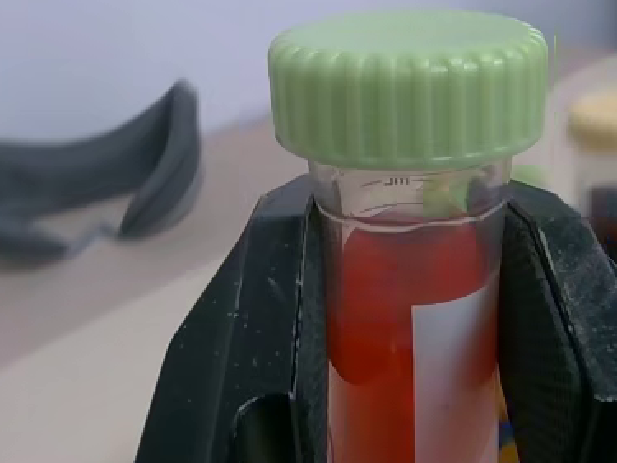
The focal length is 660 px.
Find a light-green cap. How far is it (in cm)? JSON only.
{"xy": [407, 89], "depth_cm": 6.4}
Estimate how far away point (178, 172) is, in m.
0.456
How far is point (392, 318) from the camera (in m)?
0.078
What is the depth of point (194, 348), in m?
0.063
